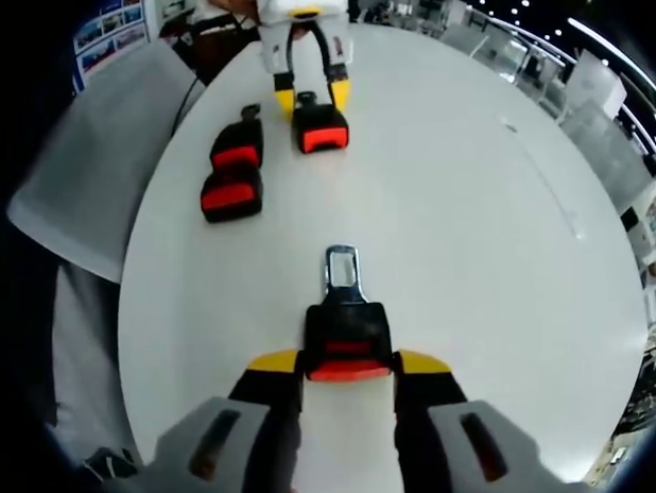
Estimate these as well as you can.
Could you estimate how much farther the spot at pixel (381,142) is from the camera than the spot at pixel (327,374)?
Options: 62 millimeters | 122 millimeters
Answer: 122 millimeters
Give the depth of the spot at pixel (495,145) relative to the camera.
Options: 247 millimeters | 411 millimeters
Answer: 247 millimeters
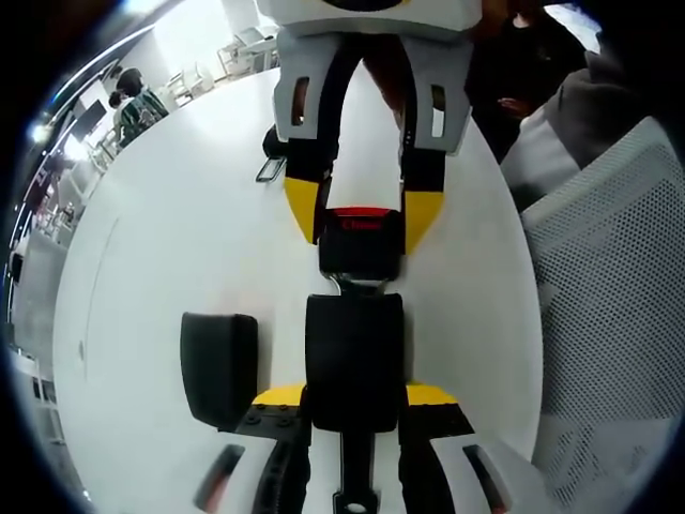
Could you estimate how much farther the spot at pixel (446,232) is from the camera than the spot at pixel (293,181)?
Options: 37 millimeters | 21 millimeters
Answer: 37 millimeters
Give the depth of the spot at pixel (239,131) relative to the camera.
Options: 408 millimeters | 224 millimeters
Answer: 224 millimeters
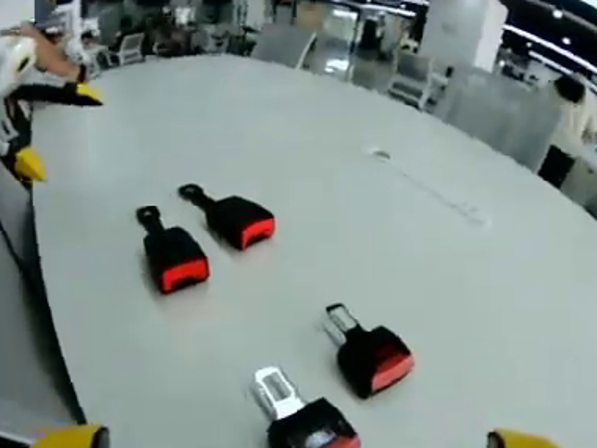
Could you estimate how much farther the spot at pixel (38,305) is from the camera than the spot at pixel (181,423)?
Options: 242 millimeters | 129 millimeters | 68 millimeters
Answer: 68 millimeters
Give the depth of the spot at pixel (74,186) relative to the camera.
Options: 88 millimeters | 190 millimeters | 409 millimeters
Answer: 409 millimeters
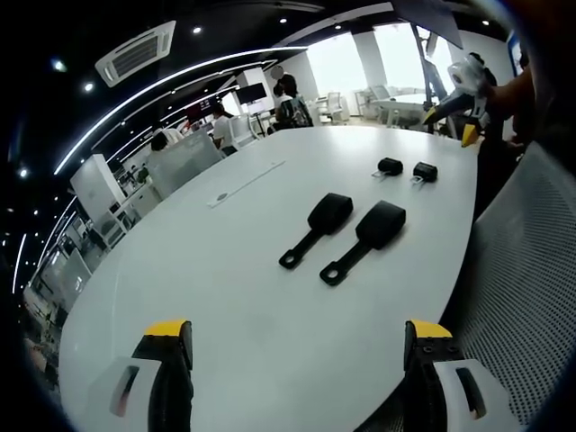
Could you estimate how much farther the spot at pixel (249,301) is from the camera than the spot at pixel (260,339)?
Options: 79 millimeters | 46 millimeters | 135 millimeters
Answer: 46 millimeters
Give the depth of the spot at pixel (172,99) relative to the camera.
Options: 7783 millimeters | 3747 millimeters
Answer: 3747 millimeters
